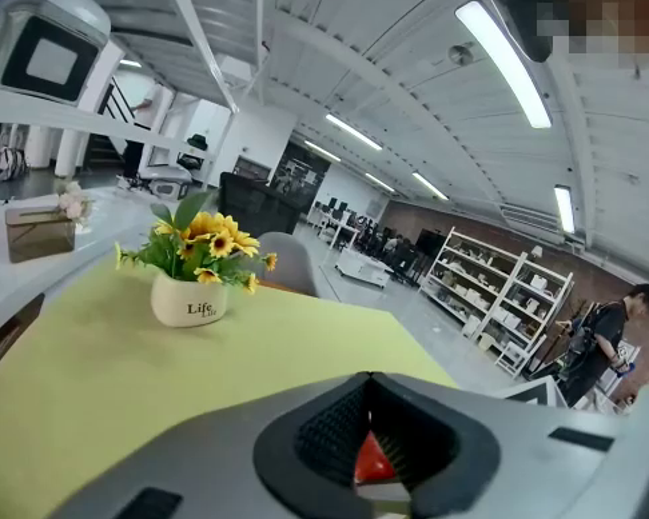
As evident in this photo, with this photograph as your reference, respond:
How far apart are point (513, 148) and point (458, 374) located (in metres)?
3.080

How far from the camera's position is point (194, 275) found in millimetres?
279

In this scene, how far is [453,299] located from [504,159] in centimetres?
309.0

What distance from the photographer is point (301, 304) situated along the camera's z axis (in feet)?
1.660

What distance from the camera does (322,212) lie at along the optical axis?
484.4 cm

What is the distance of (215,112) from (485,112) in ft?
18.094

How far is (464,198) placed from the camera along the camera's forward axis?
13.044 feet

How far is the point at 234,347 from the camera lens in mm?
296

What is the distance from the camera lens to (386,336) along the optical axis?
51.5cm

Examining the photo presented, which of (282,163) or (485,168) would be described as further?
(282,163)

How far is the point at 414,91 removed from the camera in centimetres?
208.5

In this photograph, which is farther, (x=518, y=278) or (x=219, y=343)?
(x=518, y=278)

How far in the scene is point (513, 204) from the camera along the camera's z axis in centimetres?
299.4

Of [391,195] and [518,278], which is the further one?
[391,195]

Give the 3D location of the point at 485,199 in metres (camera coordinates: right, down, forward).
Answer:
(3.412, -1.393, 3.449)

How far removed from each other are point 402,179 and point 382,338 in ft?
17.526

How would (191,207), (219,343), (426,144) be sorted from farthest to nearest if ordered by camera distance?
(426,144), (219,343), (191,207)

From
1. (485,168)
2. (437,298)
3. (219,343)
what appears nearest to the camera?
(219,343)

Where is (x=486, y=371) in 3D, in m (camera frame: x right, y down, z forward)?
(2.245, 1.601, 2.023)

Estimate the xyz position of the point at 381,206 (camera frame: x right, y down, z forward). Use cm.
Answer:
(141.0, -138.3, 492.2)

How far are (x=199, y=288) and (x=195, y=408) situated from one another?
163mm

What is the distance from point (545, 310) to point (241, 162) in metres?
7.245

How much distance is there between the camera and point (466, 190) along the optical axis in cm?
376.9
